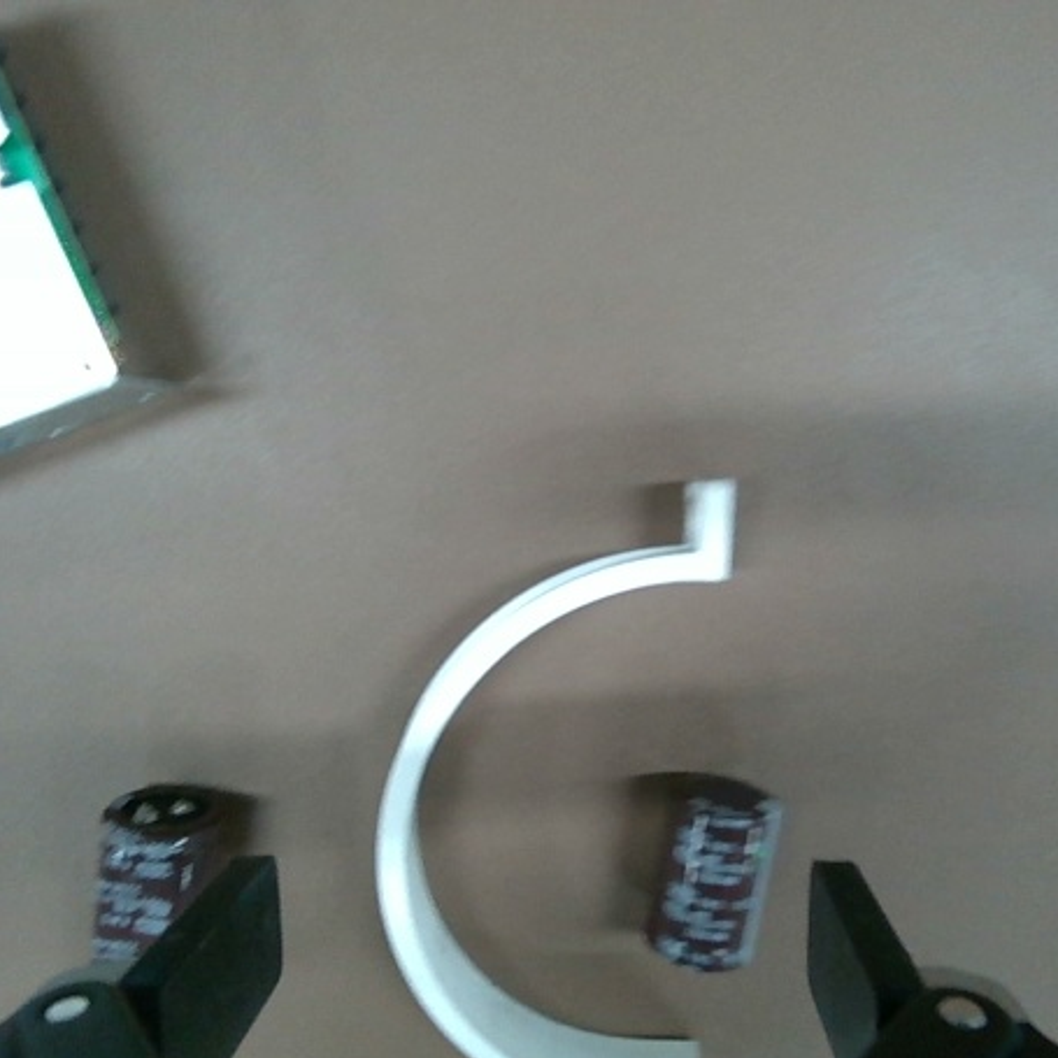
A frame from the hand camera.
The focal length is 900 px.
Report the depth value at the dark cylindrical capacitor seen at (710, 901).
roughly 23.9 cm
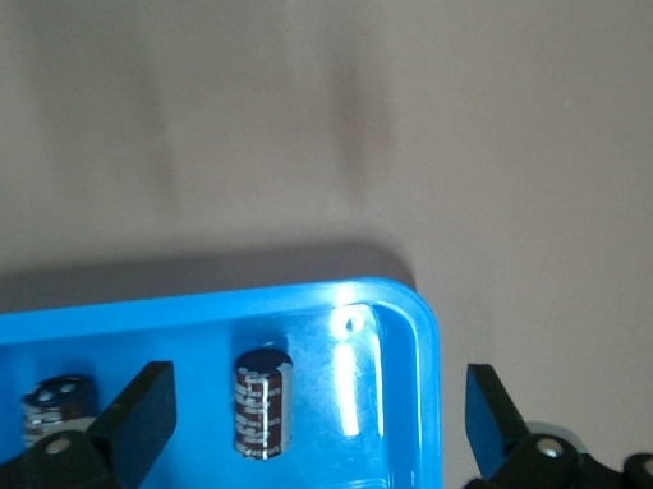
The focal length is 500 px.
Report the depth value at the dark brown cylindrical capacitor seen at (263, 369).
roughly 24.1 cm
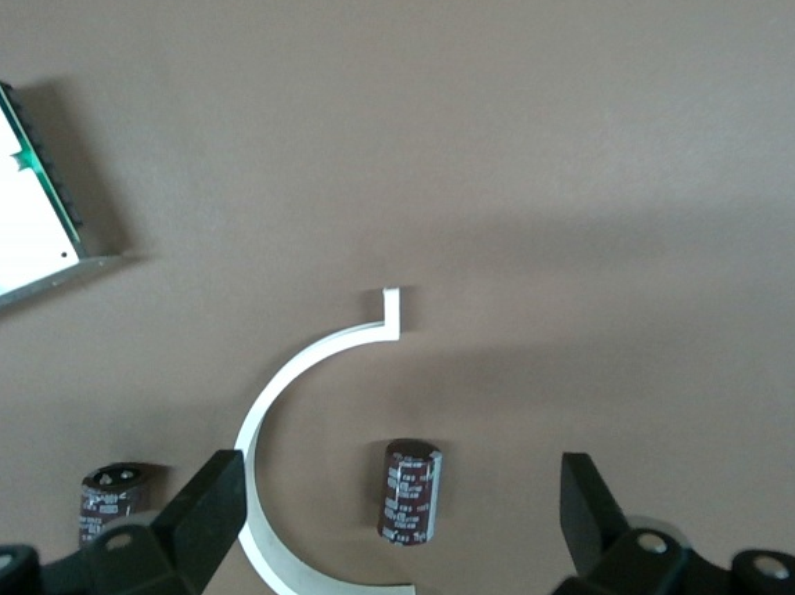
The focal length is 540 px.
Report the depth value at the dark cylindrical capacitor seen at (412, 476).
roughly 27.1 cm
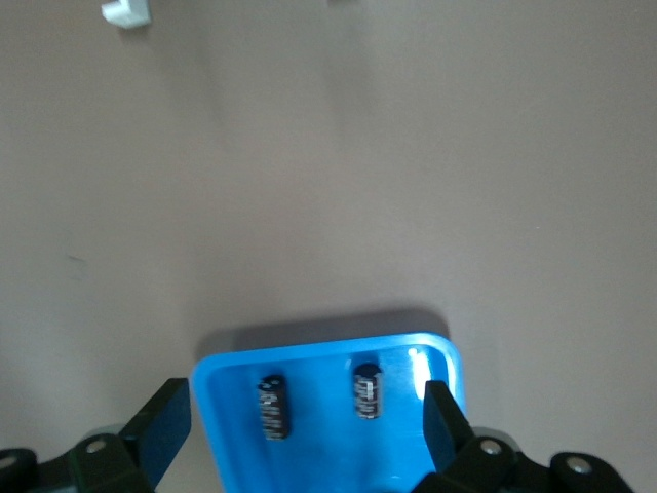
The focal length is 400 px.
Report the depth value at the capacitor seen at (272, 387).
roughly 39.8 cm
